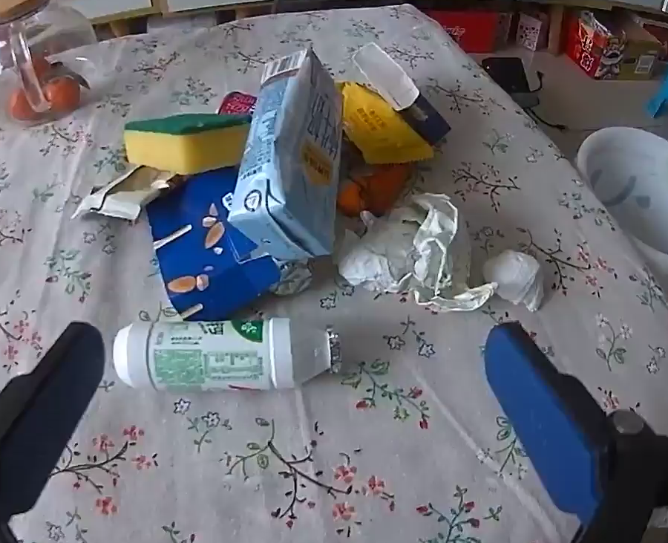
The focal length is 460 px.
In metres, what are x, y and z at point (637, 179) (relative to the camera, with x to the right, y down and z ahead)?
(0.361, -0.091, 0.446)

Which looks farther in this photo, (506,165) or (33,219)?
(506,165)

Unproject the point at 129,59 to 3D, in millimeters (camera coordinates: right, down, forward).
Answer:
(-228, -233, 433)

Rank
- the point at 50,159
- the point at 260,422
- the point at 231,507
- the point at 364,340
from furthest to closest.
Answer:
the point at 50,159, the point at 364,340, the point at 260,422, the point at 231,507

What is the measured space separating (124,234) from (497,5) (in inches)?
45.80

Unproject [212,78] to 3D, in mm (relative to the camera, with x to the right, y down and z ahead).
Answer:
(-121, -192, 417)

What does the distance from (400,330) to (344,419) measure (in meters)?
0.063

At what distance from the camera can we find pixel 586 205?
1.067 feet

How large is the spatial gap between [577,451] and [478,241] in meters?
0.245

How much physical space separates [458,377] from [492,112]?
263mm

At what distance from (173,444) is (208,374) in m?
0.047

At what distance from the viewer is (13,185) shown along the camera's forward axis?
1.044 ft

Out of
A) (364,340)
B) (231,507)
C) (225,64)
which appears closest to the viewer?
(231,507)

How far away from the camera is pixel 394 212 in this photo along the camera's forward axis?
0.291 metres

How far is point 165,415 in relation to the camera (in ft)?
0.749

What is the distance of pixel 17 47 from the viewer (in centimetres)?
27.8

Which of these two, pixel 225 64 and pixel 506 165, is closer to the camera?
pixel 506 165

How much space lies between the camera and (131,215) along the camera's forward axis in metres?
0.264

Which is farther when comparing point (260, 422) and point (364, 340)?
point (364, 340)

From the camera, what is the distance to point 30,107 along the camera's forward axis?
1.145 ft

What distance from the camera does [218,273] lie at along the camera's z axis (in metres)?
0.253

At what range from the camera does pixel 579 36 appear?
40.33 inches
